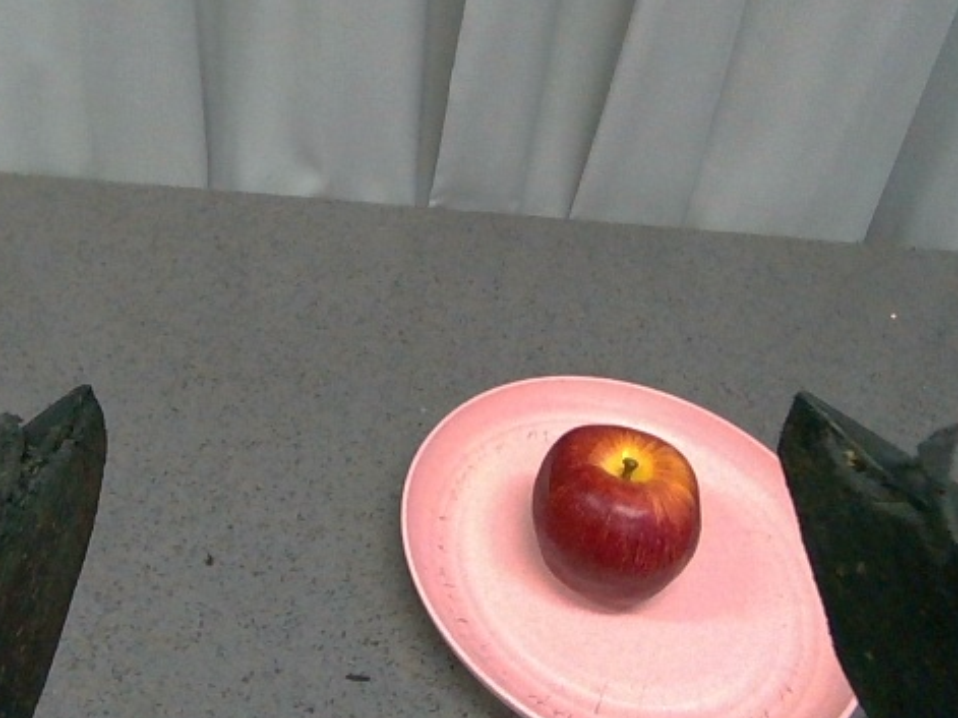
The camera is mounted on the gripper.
Q1. I'm curious how wide the apple is.
A) 153 millimeters B) 17 millimeters C) 73 millimeters D) 35 millimeters
A1. C

Q2. The apple at (617,495) from the plate at (725,657), distance?
A) 259 millimeters B) 96 millimeters C) 158 millimeters
A2. B

Q3. What's the distance to the apple from the camera position?
A) 155 millimeters B) 361 millimeters C) 101 millimeters D) 236 millimeters
A3. B

